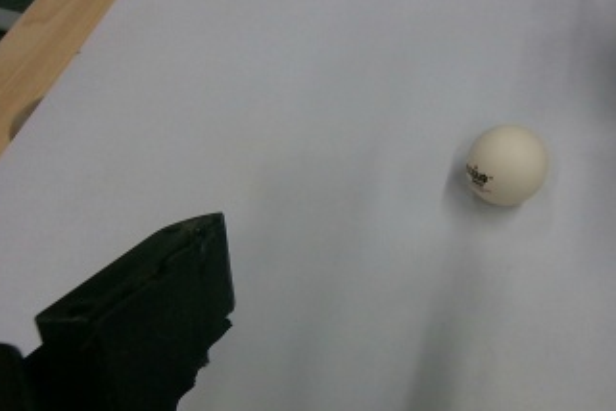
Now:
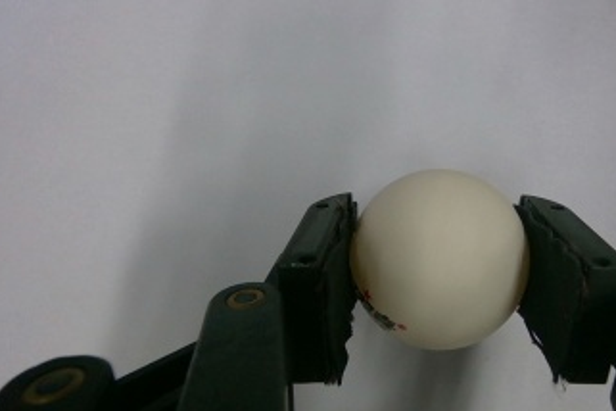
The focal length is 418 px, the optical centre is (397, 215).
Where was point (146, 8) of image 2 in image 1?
[315, 88]
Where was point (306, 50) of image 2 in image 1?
[402, 109]
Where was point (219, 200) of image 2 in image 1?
[352, 181]
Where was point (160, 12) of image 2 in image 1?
[322, 90]
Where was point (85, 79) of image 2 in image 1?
[280, 121]
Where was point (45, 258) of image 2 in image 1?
[251, 210]
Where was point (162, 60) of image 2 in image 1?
[322, 112]
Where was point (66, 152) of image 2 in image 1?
[267, 157]
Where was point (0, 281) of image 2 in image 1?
[226, 221]
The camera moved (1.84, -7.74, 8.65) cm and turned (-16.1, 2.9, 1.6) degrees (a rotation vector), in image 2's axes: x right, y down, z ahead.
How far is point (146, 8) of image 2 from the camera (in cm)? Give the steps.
Same point in image 1: (315, 88)
Lens distortion: small
Corrected for the turn = (315, 88) rotated by (16.1, -2.9, -1.6) degrees = (273, -56)
Disparity in x = 273 − 146 = 127 px
Pixels from centre = 273 − 397 = -124 px
Depth = (focal length × move right − pixels from centre × move ahead) / disparity = (418 × 1.84 − (-124) × 8.65) / 127 = (769.12 − (-1072.6)) / 127 = 1841.72 / 127 = 14.5 cm
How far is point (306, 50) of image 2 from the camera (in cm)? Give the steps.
Same point in image 1: (402, 109)
Lens distortion: small
Corrected for the turn = (402, 109) rotated by (16.1, -2.9, -1.6) degrees = (375, -30)
Disparity in y = -30 − 50 = -80 px
Pixels from centre = -30 − 215 = -245 px
Depth = (focal length × move down − pixels from centre × move ahead) / disparity = (418 × (-7.74) − (-245) × 8.65) / (-80) = (-3235.32 − (-2119.25)) / (-80) = -1116.07 / (-80) = 14.0 cm
